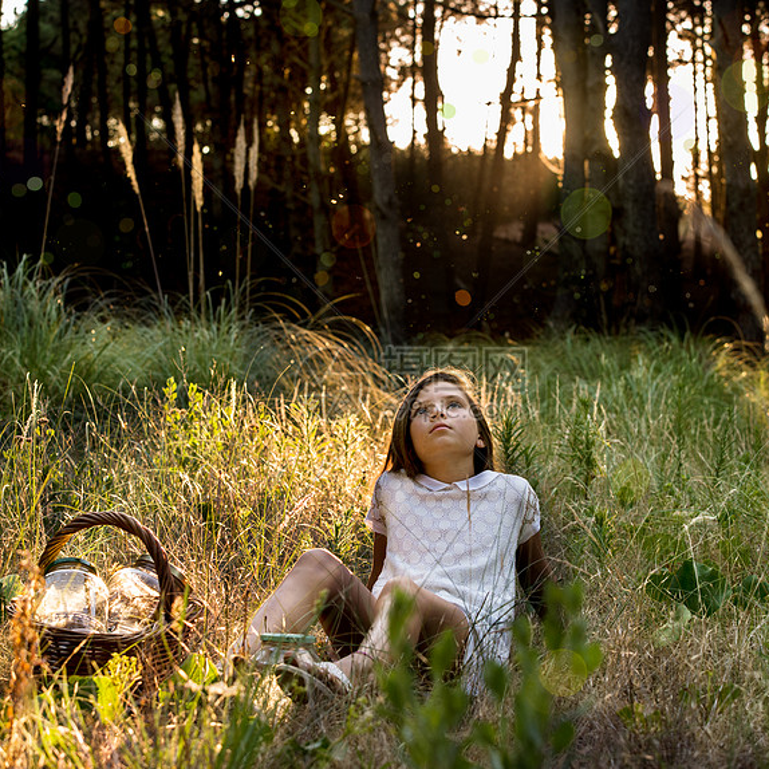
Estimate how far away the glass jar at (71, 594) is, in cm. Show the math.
Edge pixels: (71, 557), (71, 629)
Physical span ~ 17.1 cm
Span in pixels = 629 - 557 = 72 px
Focal length ~ 860 px
Depth = focal length * physical span / span in pixels = 860 * 17.1 / 72 = 204.3 cm
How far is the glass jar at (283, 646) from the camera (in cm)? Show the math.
Edge pixels: (258, 651), (315, 653)
Physical span ~ 10.9 cm
Span in pixels = sqrt((315 - 258)**2 + (653 - 651)**2) = 57 px
Depth = focal length * physical span / span in pixels = 860 * 10.9 / 57 = 164.5 cm
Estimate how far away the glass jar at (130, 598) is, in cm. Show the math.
Edge pixels: (140, 556), (140, 630)
Physical span ~ 18.7 cm
Span in pixels = 630 - 556 = 74 px
Depth = focal length * physical span / span in pixels = 860 * 18.7 / 74 = 217.3 cm
